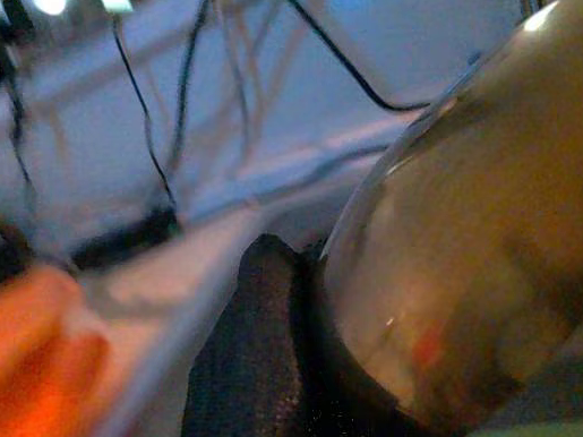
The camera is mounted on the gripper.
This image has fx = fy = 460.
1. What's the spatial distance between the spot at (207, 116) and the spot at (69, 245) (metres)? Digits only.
0.281
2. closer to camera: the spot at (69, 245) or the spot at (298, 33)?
spot at (298, 33)
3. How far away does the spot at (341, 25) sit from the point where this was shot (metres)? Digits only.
0.414
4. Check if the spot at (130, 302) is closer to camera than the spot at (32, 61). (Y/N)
Y
